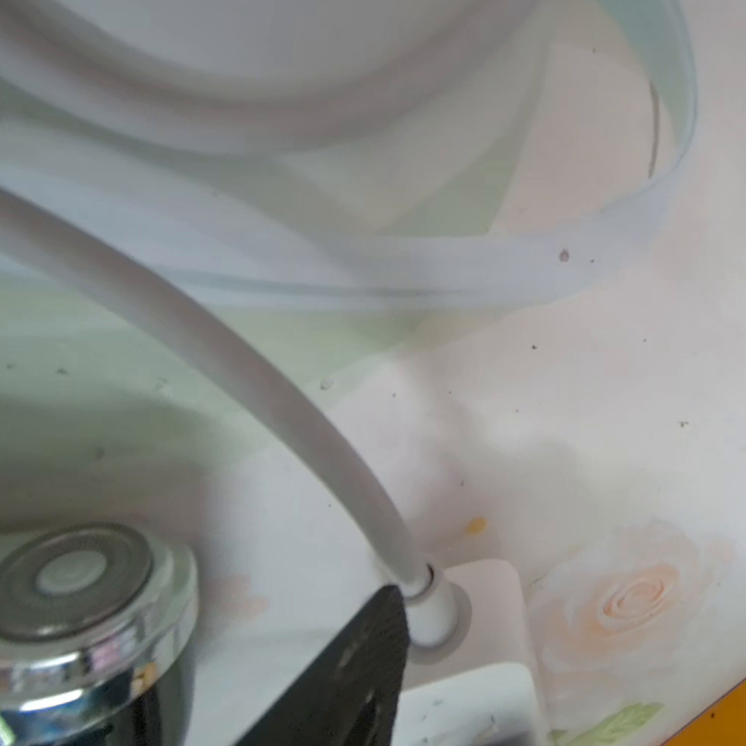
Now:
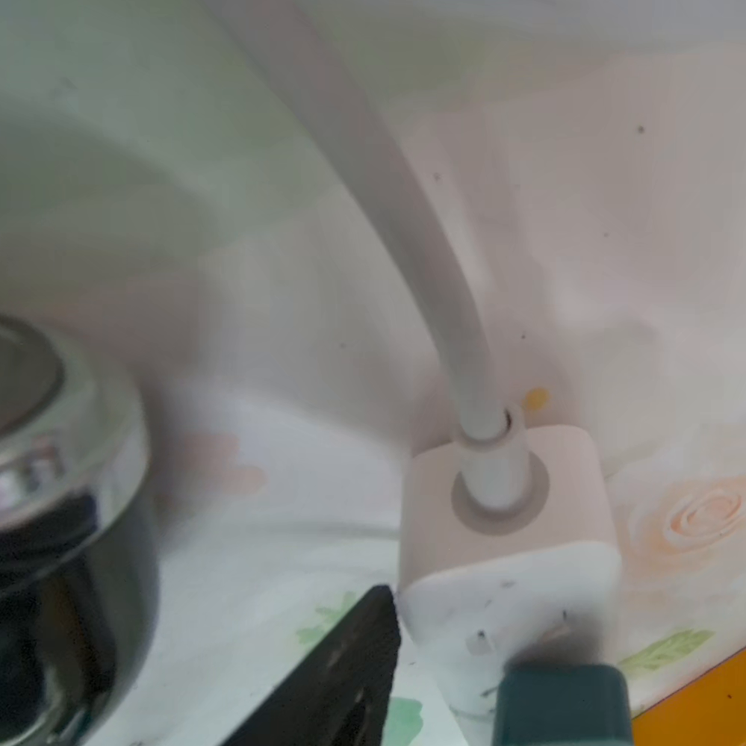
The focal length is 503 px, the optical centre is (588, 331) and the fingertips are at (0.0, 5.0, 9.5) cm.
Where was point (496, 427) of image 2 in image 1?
[419, 584]
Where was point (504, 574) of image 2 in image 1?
[434, 695]
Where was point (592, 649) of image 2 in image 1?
[523, 742]
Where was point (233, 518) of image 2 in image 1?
[246, 634]
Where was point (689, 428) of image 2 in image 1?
[606, 531]
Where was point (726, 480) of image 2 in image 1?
[646, 570]
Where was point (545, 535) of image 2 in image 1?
[467, 660]
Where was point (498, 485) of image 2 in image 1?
[426, 626]
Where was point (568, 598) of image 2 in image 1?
[493, 707]
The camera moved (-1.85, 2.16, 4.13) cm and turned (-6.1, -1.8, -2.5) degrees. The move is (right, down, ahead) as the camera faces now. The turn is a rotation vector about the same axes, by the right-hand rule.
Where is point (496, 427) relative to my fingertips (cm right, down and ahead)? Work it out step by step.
Same point in image 1: (419, 584)
Lens distortion: small, but non-square pixels can throw off triangulation
Depth ≈ 8.1 cm
Right of the camera = (x - centre x) · depth / focal length = (496 - 588) · 8.1 / 503 = -1.5 cm
Down from the camera = (y - centre y) · depth / focal length = (427 - 331) · 8.1 / 503 = 1.5 cm
Offset = (right, down, depth) - fingertips = (-1.5, 1.5, 8.1) - (0.0, 5.0, 9.5) = (-1.5, -3.5, -1.4) cm
Would closing now pinch that exact spot? no
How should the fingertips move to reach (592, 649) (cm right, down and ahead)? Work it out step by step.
Same point in image 1: (523, 742)
Lens distortion: small
Without the rotation = (523, 742) rotated by (6.1, 1.8, 2.5) degrees = (528, 656)
Shift in x = 528 - 592 = -64 px
Pixels from centre = 528 - 588 = -60 px
Depth = (focal length · move right - pixels from centre · move ahead) / shift = (503 · (-1.85) - (-60) · 4.13) / (-64) = (-930.55 - (-247.8)) / (-64) = -682.75 / (-64) = 10.7 cm
Right of the camera ≈ 0.1 cm
Down from the camera ≈ 6.3 cm
Offset = (right, down, depth) - fingertips = (0.1, 6.3, 10.7) - (0.0, 5.0, 9.5) = (0.1, 1.3, 1.2) cm
Would closing now pinch that exact spot? maybe
